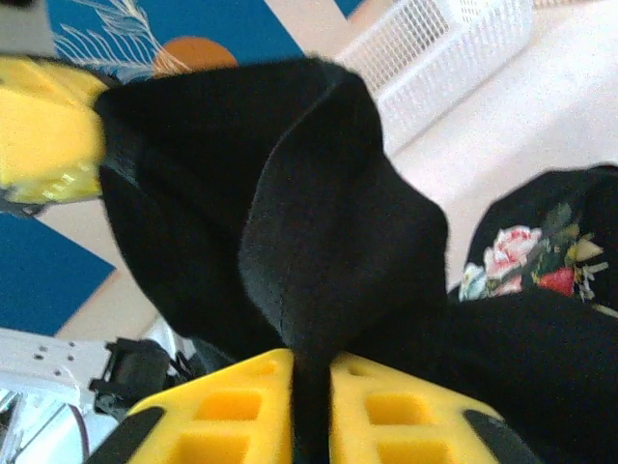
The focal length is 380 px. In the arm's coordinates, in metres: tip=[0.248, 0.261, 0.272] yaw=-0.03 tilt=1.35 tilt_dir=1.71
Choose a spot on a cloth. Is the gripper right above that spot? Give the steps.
Cloth: pixel (328, 222)
Spot straight below the gripper: (312, 367)
Gap right in the image ≈ 0.022 m
Gap up in the image ≈ 0.018 m
Image right, in the arm's axes = (cos(yaw), sin(yaw)) = (cos(-0.03), sin(-0.03)) = (1.000, -0.030)
Image up, in the arm's axes = (-sin(yaw), cos(yaw)) = (0.030, 1.000)
Move = gap right × image right + gap up × image up = 0.022 × (1.000, -0.030) + 0.018 × (0.030, 1.000) = (0.023, 0.017) m
New position = tip + move = (0.248, 0.261) + (0.023, 0.017) = (0.271, 0.278) m
Distance to move = √(0.023² + 0.017²) = 0.029 m
Lined up (within 0.02 m)? 0.029 ≥ 0.02, so no
